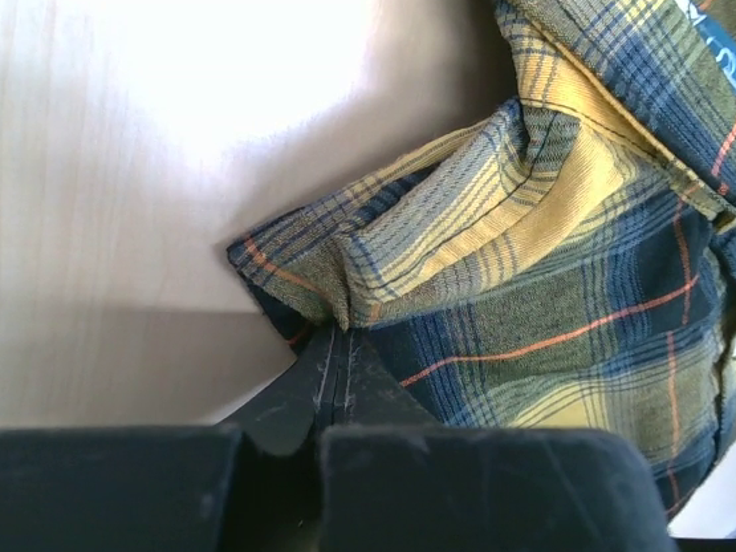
Give the depth of the shirt at (560, 283) relative to the camera.
Options: 34 centimetres | 9 centimetres | 67 centimetres | 17 centimetres
17 centimetres
depth of the spot at (8, 195)
Options: 9 centimetres | 30 centimetres | 17 centimetres
9 centimetres
For the log: distance between the spot at (322, 340) and the shirt at (560, 283)?
Options: 31 centimetres | 17 centimetres | 9 centimetres
9 centimetres
Depth estimate for the spot at (17, 106), please.
Options: 17 centimetres | 9 centimetres | 5 centimetres | 30 centimetres
9 centimetres
From this vantage point, how far off is the spot at (224, 4)?
Options: 17 centimetres | 11 centimetres
11 centimetres
Distance of the spot at (322, 340) from the lens?
Options: 7 centimetres | 13 centimetres
13 centimetres
